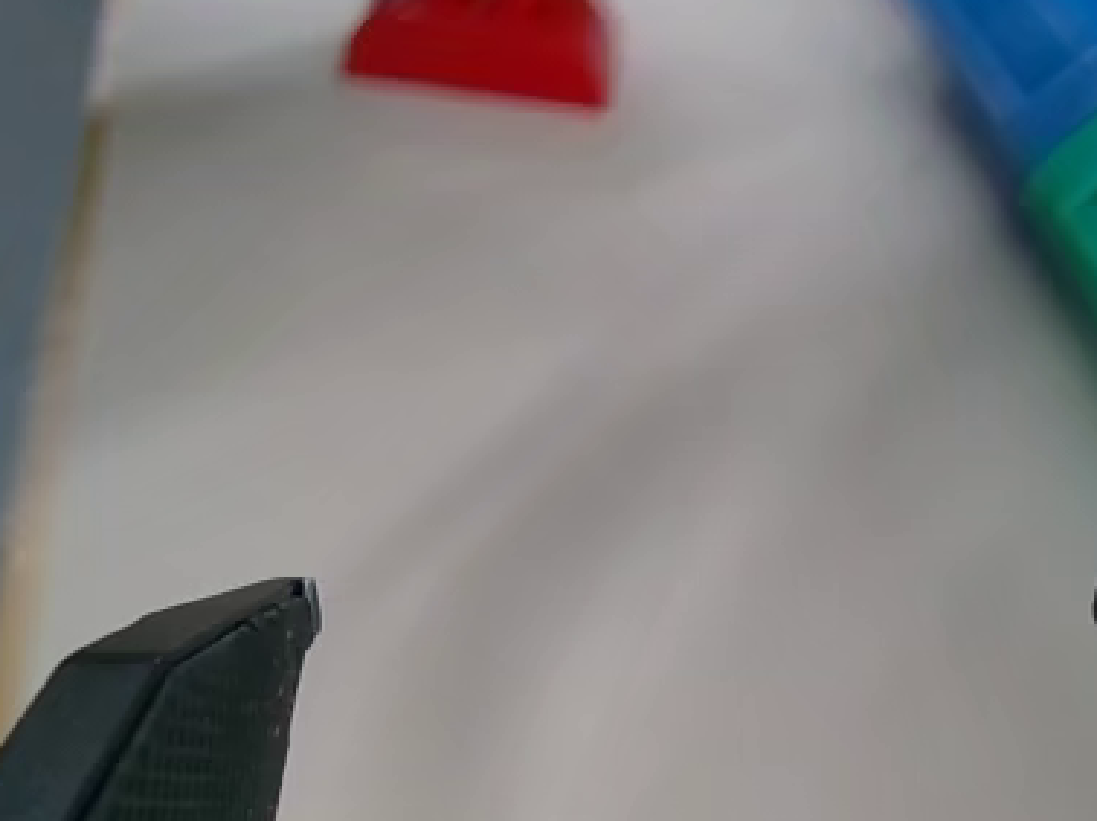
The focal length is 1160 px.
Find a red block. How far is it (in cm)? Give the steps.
Pixel: (454, 21)
Edges: (373, 7), (606, 37)
Size in pixels = √((606 − 373)² + (37 − 7)²) = 235 px
Real size ≈ 5.3 cm
Depth = focal length × real size ÷ size in pixels = 1160 × 5.3 ÷ 235 = 26.2 cm
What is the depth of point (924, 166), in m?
0.27
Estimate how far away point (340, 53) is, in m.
0.27
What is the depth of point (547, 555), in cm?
18.2
